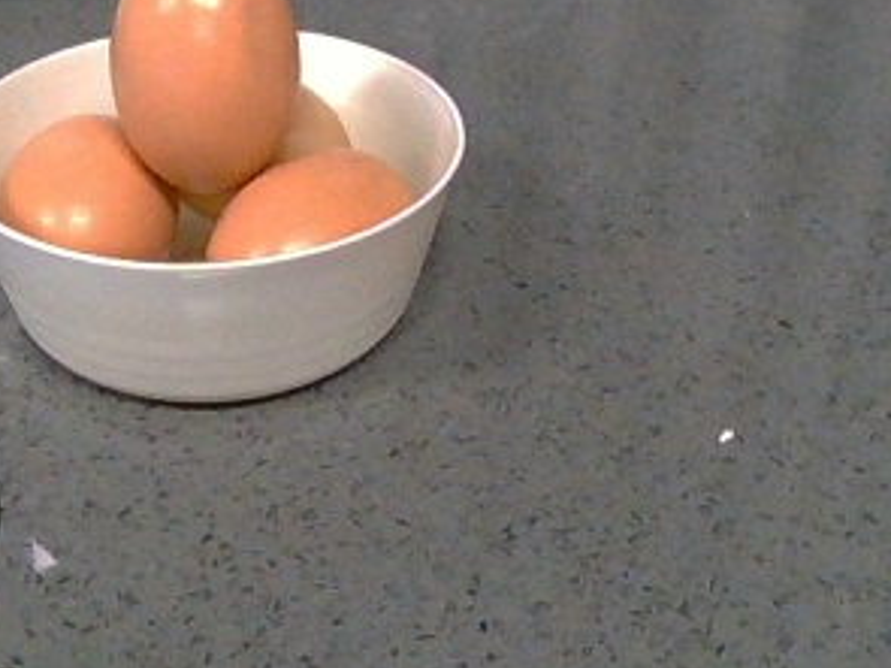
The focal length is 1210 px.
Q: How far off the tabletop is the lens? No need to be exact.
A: 0.18 meters
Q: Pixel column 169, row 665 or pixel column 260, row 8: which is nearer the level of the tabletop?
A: pixel column 169, row 665
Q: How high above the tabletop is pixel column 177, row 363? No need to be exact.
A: 0.02 meters
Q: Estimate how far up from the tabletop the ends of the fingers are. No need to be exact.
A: 0.11 meters
